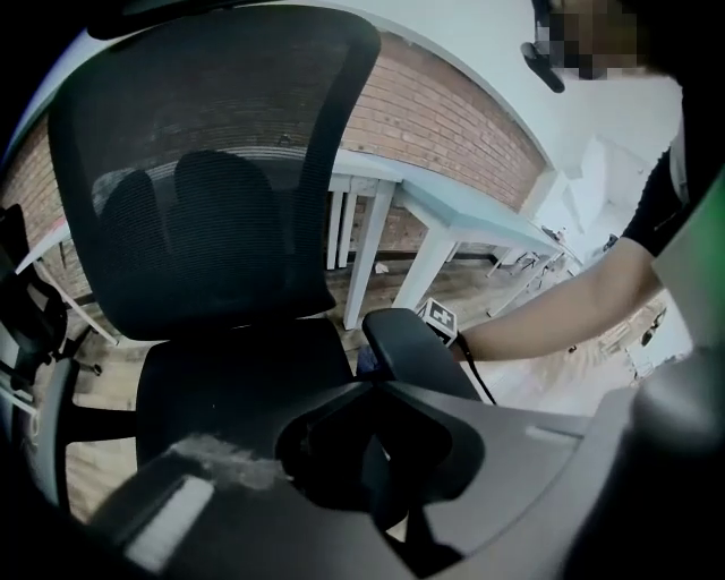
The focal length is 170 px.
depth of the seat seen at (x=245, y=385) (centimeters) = 25.9
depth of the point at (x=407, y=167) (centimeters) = 68.7
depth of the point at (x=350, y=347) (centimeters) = 86.3
